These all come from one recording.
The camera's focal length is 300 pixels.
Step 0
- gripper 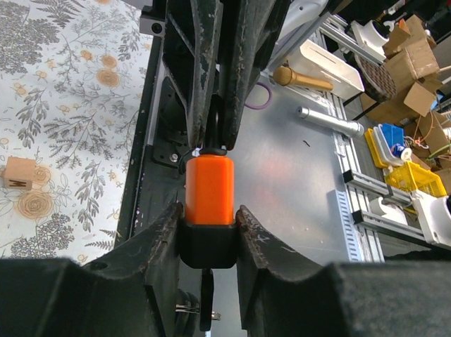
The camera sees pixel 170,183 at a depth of 19.5 inches.
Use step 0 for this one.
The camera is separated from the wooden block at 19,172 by 13.9 inches.
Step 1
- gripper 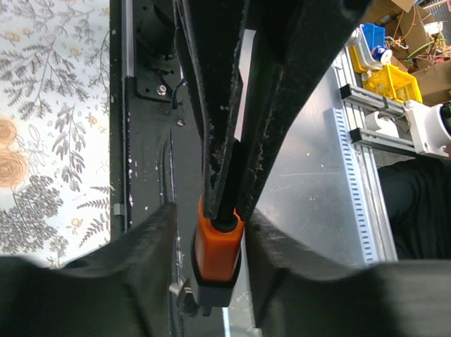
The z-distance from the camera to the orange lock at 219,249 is 4.5 inches.
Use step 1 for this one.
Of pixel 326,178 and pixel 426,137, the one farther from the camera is pixel 426,137.
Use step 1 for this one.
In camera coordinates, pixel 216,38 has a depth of 2.8 inches.
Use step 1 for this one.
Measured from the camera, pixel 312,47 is 2.9 inches away.
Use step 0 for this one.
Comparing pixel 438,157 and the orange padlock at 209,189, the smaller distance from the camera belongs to the orange padlock at 209,189.
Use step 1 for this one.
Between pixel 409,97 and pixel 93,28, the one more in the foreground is pixel 93,28.
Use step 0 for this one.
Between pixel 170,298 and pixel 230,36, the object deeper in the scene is pixel 230,36.
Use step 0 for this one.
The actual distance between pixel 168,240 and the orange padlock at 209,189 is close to 1.0 inches.
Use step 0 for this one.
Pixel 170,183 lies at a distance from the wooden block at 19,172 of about 8.4 inches.
